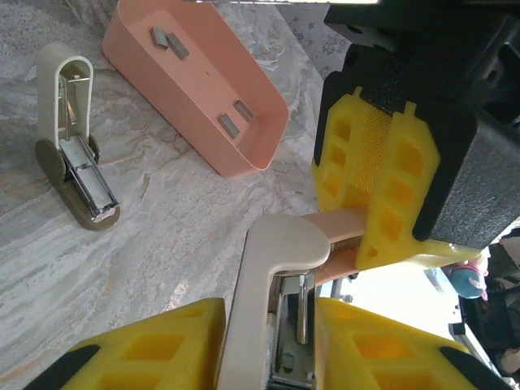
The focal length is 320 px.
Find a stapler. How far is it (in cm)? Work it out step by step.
Pixel: (67, 150)
Edges: (51, 43), (86, 228)
Size in pixels = sqrt((86 - 51)**2 + (228 - 43)**2) = 188 px
Real size ~ 10.9 cm
Distance = focal length * real size / size in pixels = 320 * 10.9 / 188 = 18.6 cm
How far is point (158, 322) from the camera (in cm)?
7.3
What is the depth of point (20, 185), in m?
0.19
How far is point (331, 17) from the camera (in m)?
0.12
